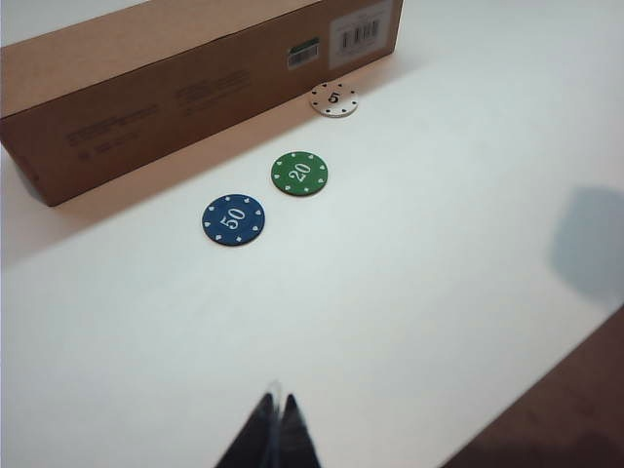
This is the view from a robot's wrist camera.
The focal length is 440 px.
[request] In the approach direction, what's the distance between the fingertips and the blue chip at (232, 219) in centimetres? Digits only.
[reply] 17.8
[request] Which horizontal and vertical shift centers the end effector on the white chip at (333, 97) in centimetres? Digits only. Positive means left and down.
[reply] -1.7, -0.6
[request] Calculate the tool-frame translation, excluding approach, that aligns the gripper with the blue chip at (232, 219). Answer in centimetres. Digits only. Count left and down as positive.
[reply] 4.7, 4.5
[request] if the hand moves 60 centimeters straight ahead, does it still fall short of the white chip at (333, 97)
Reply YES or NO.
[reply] NO.
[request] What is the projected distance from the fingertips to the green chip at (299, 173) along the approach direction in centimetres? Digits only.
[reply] 21.6
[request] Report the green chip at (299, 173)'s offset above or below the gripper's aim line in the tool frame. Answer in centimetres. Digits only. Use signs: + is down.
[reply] 2.8
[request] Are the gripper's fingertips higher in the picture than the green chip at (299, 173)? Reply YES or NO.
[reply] NO.
